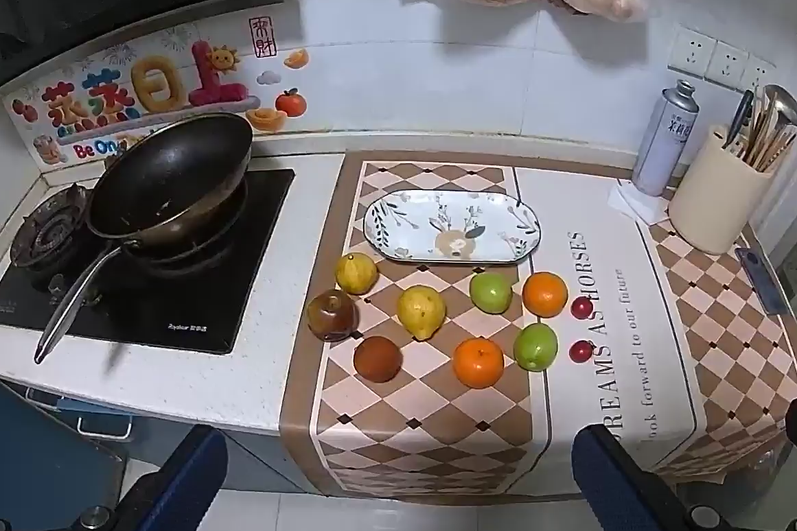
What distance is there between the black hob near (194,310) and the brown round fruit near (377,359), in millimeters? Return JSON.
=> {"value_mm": 308}
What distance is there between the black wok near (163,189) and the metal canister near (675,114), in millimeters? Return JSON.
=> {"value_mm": 946}
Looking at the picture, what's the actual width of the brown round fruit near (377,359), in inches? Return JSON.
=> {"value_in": 2.3}
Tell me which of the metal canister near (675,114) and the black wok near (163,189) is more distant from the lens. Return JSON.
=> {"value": "black wok"}
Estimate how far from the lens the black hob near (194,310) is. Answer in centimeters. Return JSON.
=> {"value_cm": 59.5}
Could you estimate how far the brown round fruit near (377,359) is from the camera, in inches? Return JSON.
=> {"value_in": 19.8}
